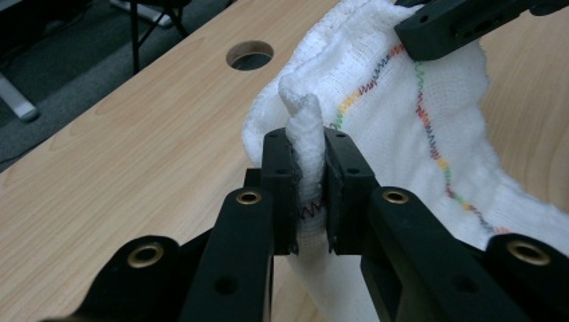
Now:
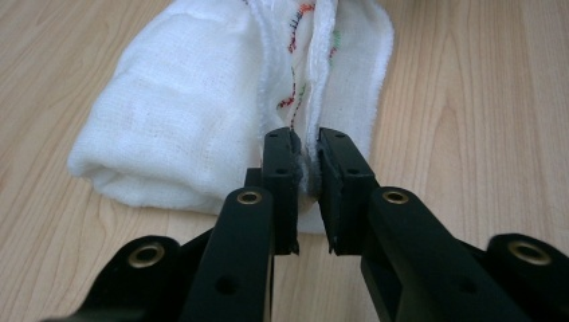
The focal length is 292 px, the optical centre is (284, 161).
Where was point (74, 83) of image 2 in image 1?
hidden
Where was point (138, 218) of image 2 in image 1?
out of view
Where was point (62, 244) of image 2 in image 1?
out of view
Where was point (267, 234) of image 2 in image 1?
on the gripper
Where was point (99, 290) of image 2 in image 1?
on the gripper
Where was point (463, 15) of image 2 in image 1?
out of view
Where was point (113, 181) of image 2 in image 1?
out of view
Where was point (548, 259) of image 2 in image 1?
on the gripper
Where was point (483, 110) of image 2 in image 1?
out of view
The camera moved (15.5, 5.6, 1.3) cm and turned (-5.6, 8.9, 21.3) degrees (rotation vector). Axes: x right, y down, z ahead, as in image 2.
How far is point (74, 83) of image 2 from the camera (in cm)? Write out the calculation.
Same point in image 1: hidden, so can't triangulate
Depth by eye: about 19.1 cm
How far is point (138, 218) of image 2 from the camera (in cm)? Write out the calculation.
Same point in image 1: out of view, so can't triangulate
Depth by eye: about 14.3 cm
